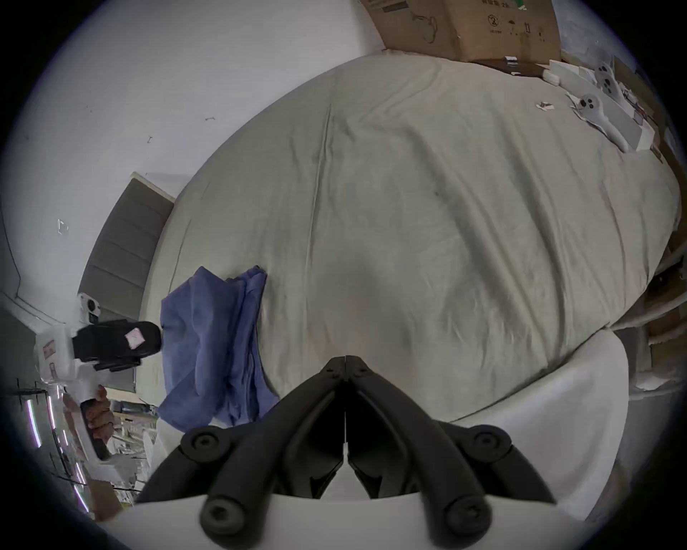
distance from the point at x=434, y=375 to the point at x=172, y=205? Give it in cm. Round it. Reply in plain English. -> Straight-line distance, the point at x=434, y=375 to the point at x=172, y=205: 149 cm.
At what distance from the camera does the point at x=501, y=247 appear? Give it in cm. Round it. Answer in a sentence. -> The camera is separated from the point at x=501, y=247 by 13 cm.
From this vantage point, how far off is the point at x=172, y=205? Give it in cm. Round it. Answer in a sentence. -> The distance from the camera to the point at x=172, y=205 is 93 cm.
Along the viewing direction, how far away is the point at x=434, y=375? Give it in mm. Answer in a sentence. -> The z-distance from the camera to the point at x=434, y=375 is 123 mm.
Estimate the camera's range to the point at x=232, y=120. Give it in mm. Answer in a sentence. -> In this image, the depth of the point at x=232, y=120 is roughly 736 mm.
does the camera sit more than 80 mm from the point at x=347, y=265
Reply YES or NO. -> YES.
